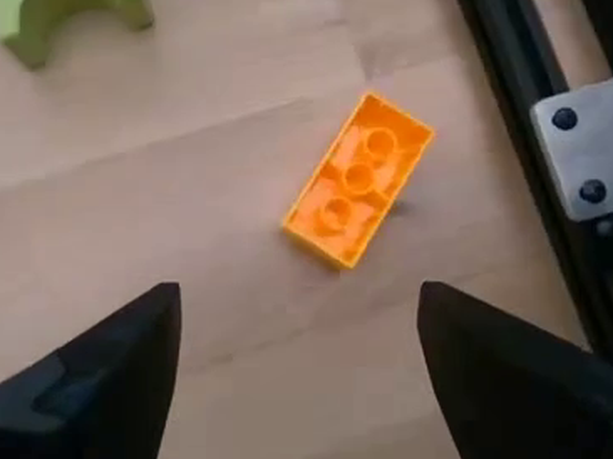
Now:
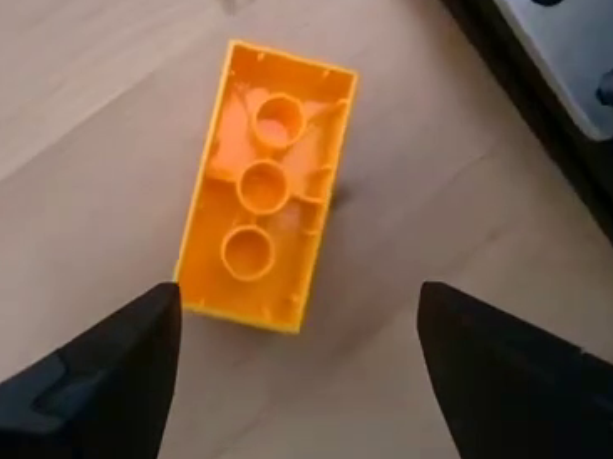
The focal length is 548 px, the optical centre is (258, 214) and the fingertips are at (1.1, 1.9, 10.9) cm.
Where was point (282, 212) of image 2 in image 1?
[364, 198]
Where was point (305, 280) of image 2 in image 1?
[364, 243]
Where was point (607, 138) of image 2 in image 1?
[579, 220]
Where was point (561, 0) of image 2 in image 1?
[571, 129]
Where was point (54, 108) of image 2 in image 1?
[242, 100]
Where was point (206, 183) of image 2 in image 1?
[326, 166]
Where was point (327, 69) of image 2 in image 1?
[417, 123]
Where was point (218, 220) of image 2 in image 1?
[326, 188]
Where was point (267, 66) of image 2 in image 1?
[383, 111]
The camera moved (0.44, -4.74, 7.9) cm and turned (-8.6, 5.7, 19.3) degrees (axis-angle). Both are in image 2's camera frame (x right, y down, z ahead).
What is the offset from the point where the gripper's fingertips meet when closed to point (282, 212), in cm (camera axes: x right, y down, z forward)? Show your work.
Match in image 1: (364, 198)
Lens distortion: small
Corrected for the turn = (364, 198) rotated by (8.6, -5.7, -19.3) degrees = (286, 91)
Shift in y = 91 - 212 = -121 px
Pixels from centre = 91 - 214 = -123 px
Depth = (focal length · move down - pixels from centre · move ahead) / shift = (548 · (-4.74) - (-123) · 7.9) / (-121) = (-2597.52 - (-971.7)) / (-121) = -1625.82 / (-121) = 13.4 cm
Right of the camera = (x - centre x) · depth / focal length = (282 - 258) · 13.4 / 548 = 0.6 cm
Down from the camera = (y - centre y) · depth / focal length = (212 - 214) · 13.4 / 548 = 0.0 cm
Offset = (right, down, depth) - fingertips = (0.6, 0.0, 13.4) - (1.1, 1.9, 10.9) = (-0.5, -1.9, 2.5) cm
Between the fingers? no
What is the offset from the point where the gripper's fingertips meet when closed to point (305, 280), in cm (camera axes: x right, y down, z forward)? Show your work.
Match in image 1: (364, 243)
Lens distortion: small
Corrected for the turn = (364, 243) rotated by (8.6, -5.7, -19.3) degrees = (300, 135)
Shift in y = 135 - 280 = -145 px
Pixels from centre = 135 - 214 = -79 px
Depth = (focal length · move down - pixels from centre · move ahead) / shift = (548 · (-4.74) - (-79) · 7.9) / (-145) = (-2597.52 - (-624.1)) / (-145) = -1973.42 / (-145) = 13.6 cm
Right of the camera = (x - centre x) · depth / focal length = (305 - 258) · 13.6 / 548 = 1.2 cm
Down from the camera = (y - centre y) · depth / focal length = (280 - 214) · 13.6 / 548 = 1.6 cm
Offset = (right, down, depth) - fingertips = (1.2, 1.6, 13.6) - (1.1, 1.9, 10.9) = (0.1, -0.3, 2.7) cm
Between the fingers? no
